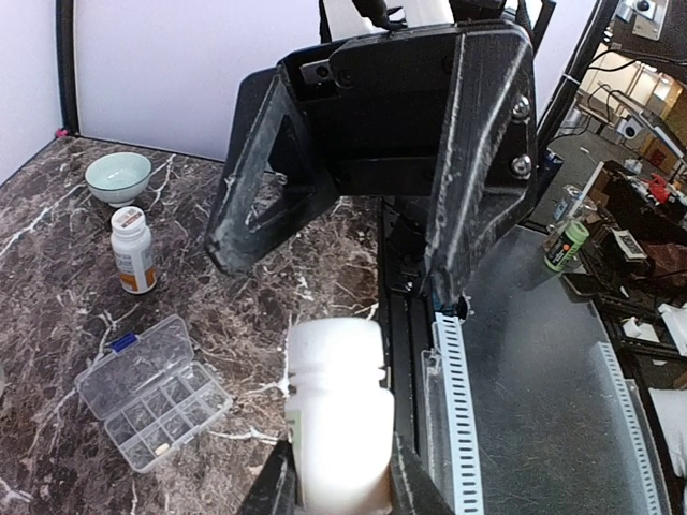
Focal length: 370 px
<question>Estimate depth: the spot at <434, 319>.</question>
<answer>Depth: 0.518 metres.</answer>
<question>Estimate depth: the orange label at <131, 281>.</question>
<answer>Depth: 0.405 metres.</answer>
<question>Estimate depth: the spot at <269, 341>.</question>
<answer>Depth: 0.430 metres.</answer>
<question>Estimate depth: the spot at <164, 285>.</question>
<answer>Depth: 0.445 metres.</answer>
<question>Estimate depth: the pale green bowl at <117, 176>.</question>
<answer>Depth: 0.525 metres.</answer>
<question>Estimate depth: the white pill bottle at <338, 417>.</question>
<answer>Depth: 0.078 metres.</answer>
